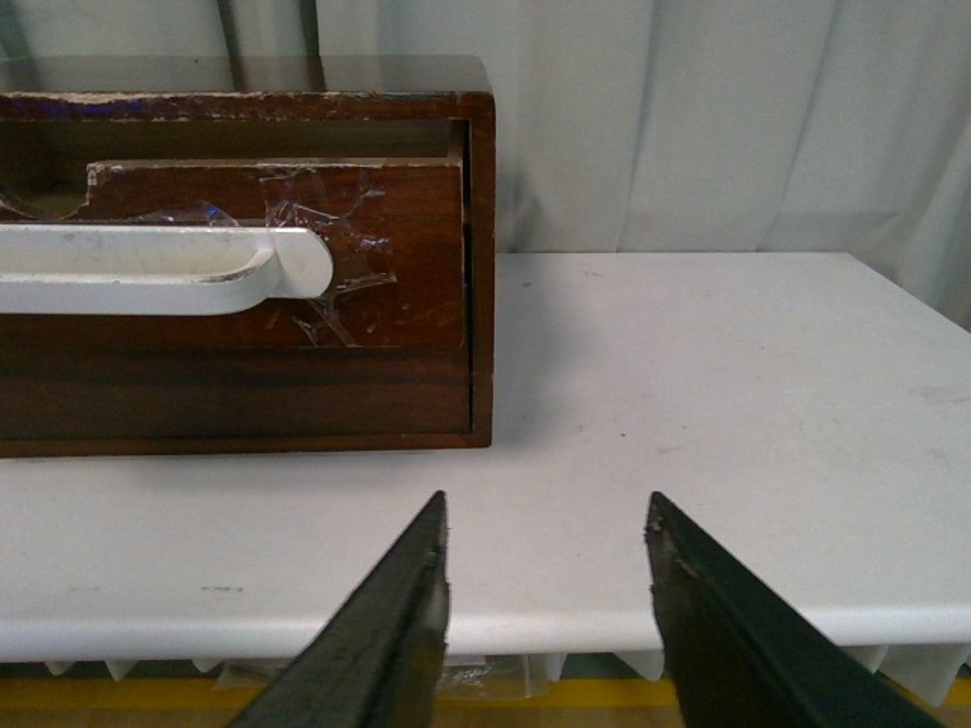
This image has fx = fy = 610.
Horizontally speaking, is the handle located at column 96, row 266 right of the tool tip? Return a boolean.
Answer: false
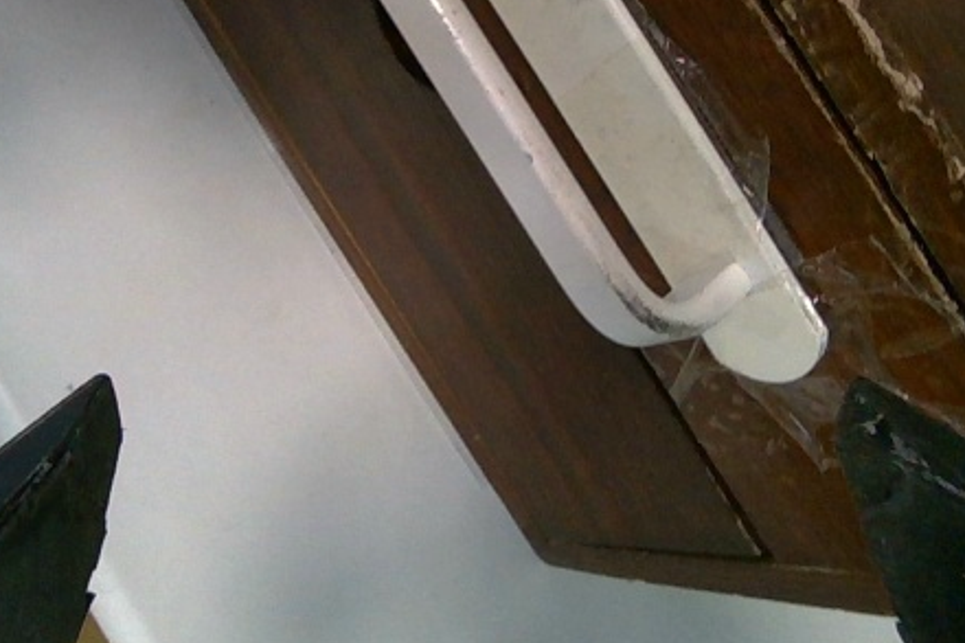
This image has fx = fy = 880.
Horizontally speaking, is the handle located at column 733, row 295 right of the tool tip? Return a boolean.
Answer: true
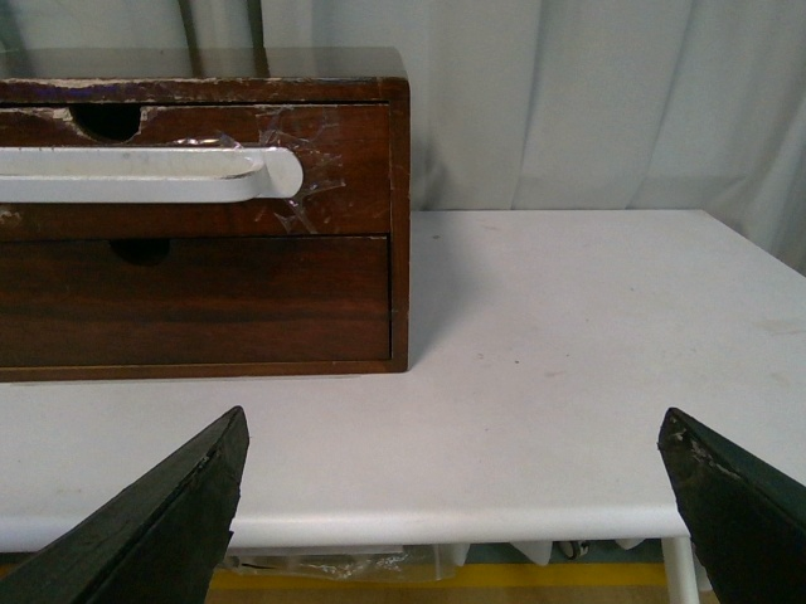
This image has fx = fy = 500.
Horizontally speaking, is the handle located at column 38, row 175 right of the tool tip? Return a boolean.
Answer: false
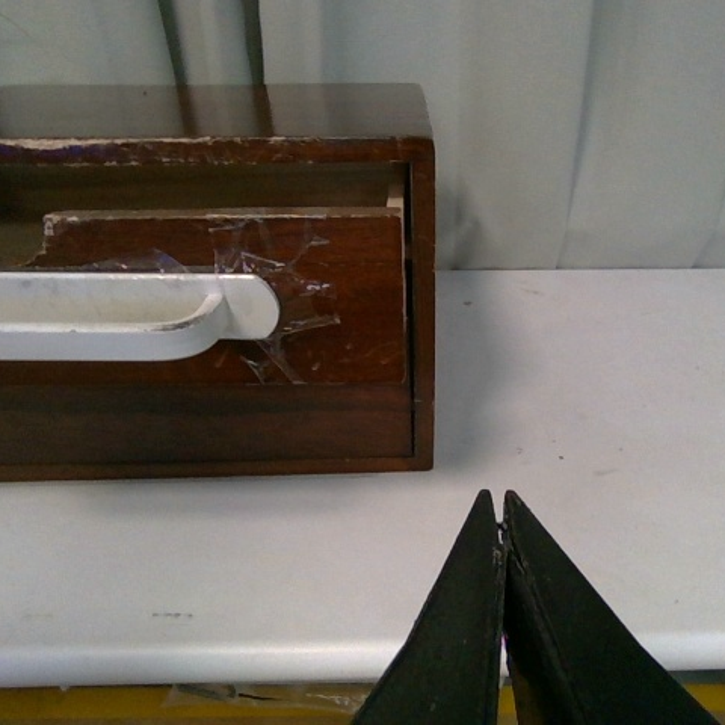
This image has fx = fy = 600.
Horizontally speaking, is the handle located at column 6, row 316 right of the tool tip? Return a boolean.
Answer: false
